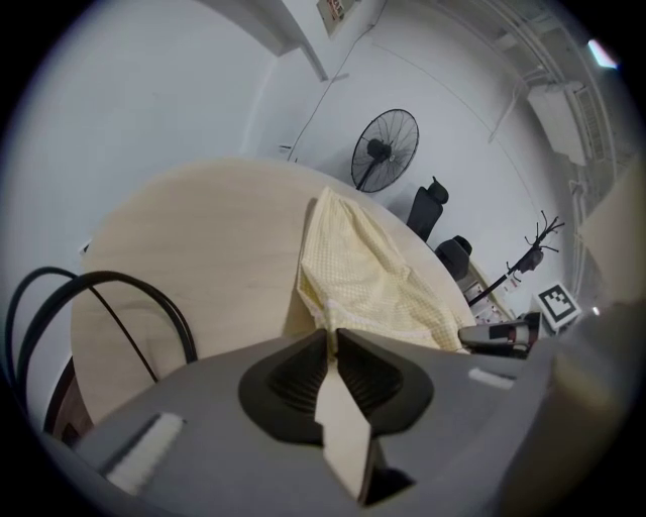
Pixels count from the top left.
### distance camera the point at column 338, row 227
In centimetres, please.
30.6 cm

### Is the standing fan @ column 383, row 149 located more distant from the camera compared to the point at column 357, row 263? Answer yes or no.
Yes

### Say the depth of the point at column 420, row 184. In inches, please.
58.8 in

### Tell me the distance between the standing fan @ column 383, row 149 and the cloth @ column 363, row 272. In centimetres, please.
130.9 cm

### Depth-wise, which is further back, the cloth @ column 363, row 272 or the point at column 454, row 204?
The point at column 454, row 204

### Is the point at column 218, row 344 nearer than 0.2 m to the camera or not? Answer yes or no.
Yes

